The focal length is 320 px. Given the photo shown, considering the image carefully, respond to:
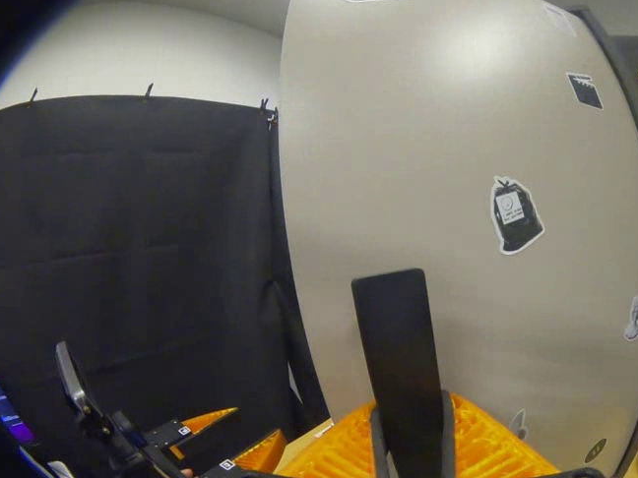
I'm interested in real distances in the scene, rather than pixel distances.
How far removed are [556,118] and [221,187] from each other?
4.994 ft

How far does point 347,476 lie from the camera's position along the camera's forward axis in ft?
0.239

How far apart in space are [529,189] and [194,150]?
164.9cm

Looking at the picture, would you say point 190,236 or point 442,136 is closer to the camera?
point 442,136

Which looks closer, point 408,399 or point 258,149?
point 408,399

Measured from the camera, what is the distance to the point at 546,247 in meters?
0.151

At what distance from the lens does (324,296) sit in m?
0.139

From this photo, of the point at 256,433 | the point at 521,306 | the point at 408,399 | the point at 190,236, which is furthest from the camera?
the point at 190,236

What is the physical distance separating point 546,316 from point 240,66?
282.7cm

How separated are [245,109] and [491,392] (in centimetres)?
175.8

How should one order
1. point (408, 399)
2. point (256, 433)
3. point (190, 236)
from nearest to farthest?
point (408, 399)
point (256, 433)
point (190, 236)

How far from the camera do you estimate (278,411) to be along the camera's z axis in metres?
1.128

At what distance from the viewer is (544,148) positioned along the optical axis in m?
0.157

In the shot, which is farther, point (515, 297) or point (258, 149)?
point (258, 149)

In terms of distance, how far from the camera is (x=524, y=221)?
0.152 m

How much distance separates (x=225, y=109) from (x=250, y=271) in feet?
3.172

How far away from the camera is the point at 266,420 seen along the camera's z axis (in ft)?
3.550

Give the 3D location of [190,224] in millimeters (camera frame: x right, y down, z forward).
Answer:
(-587, -81, 1341)

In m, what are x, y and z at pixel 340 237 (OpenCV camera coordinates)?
(0.010, -0.001, 0.144)

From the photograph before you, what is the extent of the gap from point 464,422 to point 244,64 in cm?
293.2

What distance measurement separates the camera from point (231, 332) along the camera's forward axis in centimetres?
121.7

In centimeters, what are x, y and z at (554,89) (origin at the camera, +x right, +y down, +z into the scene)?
(16.2, -13.7, 16.4)

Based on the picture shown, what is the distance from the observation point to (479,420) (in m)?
0.095
